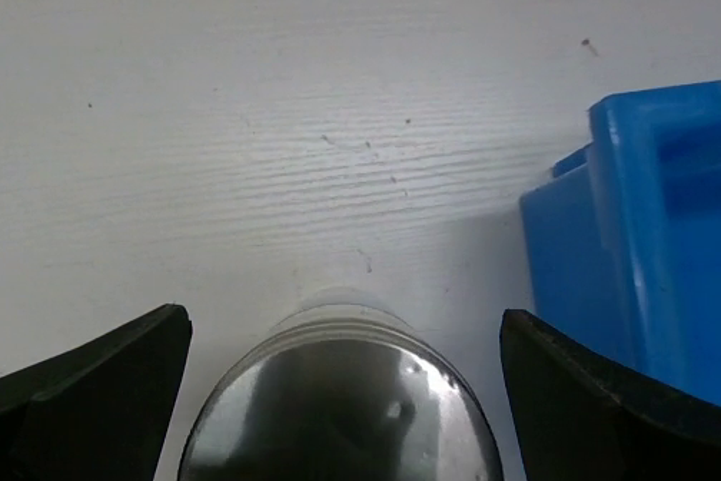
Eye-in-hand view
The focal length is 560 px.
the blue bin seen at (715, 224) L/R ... right
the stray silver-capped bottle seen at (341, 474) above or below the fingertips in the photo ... below
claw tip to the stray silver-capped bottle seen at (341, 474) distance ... 57 millimetres
